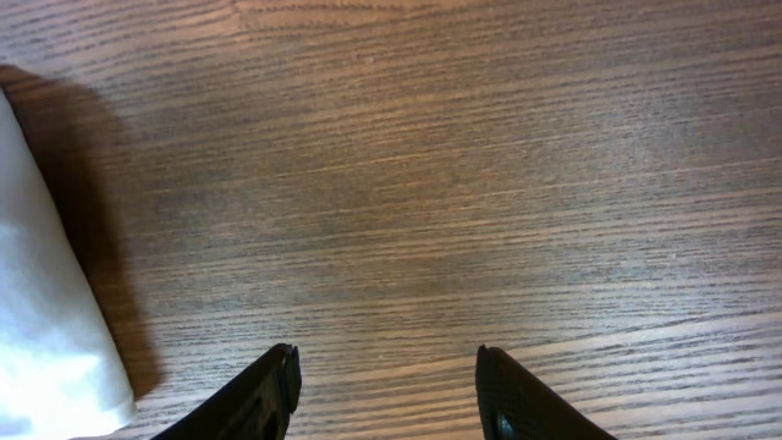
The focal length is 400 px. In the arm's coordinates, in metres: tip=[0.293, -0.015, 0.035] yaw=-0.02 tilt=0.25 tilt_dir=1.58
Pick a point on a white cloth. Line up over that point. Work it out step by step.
White cloth: at (66, 392)
Spot straight below the gripper: (388, 292)
Gap right in the image ~ -0.116 m
Gap up in the image ~ -0.037 m
Image right, in the arm's axes = (cos(yaw), sin(yaw)) = (cos(-0.02), sin(-0.02)) = (1.000, -0.020)
Image up, in the arm's axes = (-sin(yaw), cos(yaw)) = (0.020, 1.000)
Move = gap right * image right + gap up * image up = -0.116 * (1.000, -0.020) + (-0.037) * (0.020, 1.000) = (-0.117, -0.035) m
Target = tip + move = (0.293, -0.015) + (-0.117, -0.035) = (0.176, -0.050) m
Distance to move = sqrt((-0.117)**2 + (-0.035)**2) = 0.122 m
Lined up before the move (within 0.02 m)? 0.122 >= 0.02, so no
